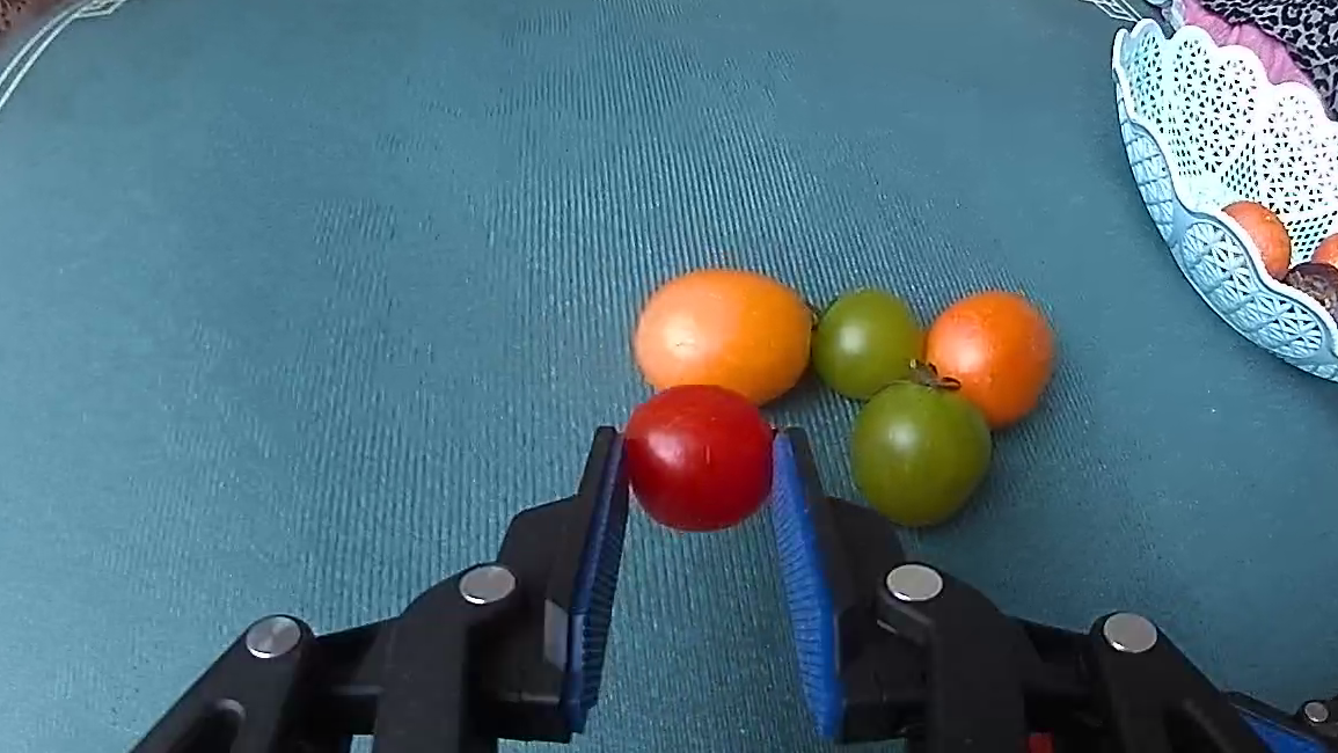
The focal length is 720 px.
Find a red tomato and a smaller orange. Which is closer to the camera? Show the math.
Red tomato: pixel (699, 446), depth ≈ 12.1 cm
Smaller orange: pixel (1258, 221), depth ≈ 22.1 cm
Comparison: 12.1 < 22.1
Closer to the camera: red tomato
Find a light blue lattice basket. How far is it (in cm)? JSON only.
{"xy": [1207, 128], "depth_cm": 29.8}
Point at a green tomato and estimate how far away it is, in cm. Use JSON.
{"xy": [918, 441], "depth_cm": 15.3}
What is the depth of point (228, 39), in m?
0.273
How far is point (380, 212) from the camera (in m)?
0.214
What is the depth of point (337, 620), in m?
0.131
